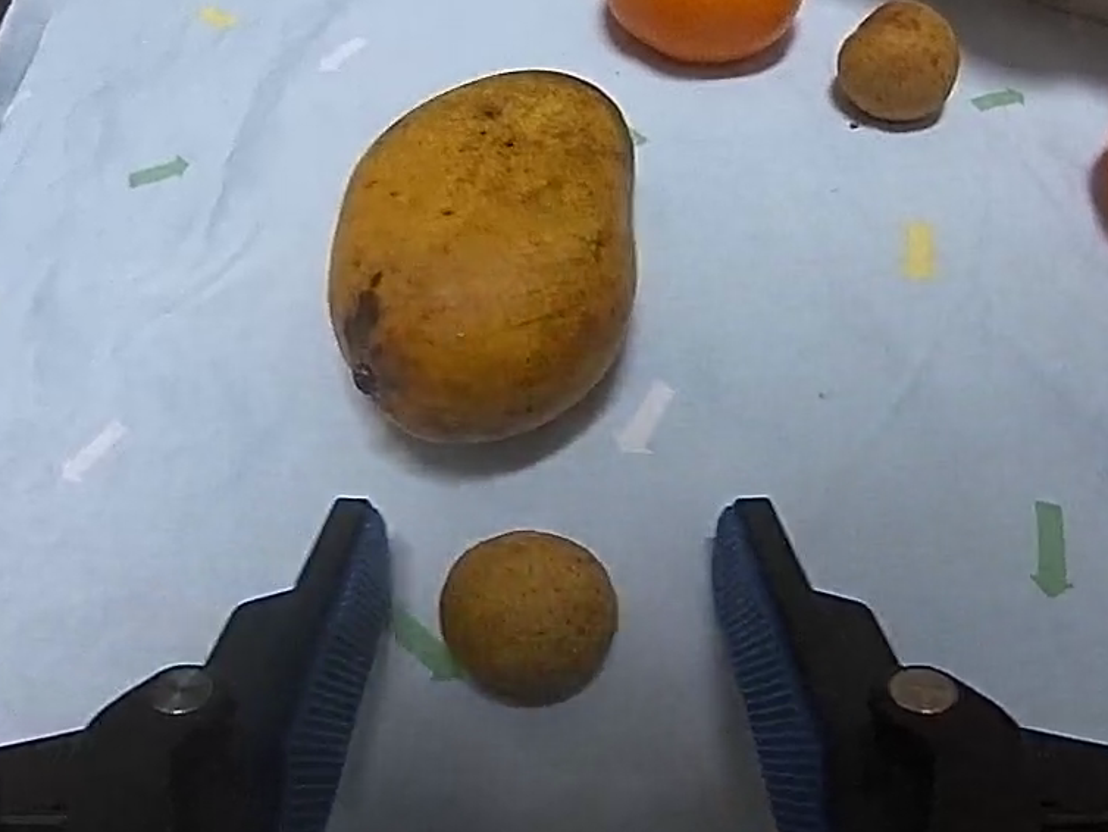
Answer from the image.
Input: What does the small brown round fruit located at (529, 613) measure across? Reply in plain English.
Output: Roughly 2.3 centimeters.
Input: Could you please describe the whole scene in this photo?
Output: Several pieces of fruit rest on a pale blue cloth-like surface marked with green, white and yellow shapes, many of them arrows. A large yellow mango lies near the middle, with small round brownish fruits and part of an orange one also in view. Two dark gripper fingers with blue ridged pads reach in from the bottom.
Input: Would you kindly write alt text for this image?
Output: A robot gripper is open around a small round brown fruit, with a mango lying just beyond it.
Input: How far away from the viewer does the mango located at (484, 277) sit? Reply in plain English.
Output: It's roughly 12.0 centimeters from the lens.
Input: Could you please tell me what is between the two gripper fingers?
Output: A small, round, yellow-brown fruit is on the pale surface between the two gripper fingers.
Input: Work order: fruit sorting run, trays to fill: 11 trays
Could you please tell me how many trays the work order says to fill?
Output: 11 trays
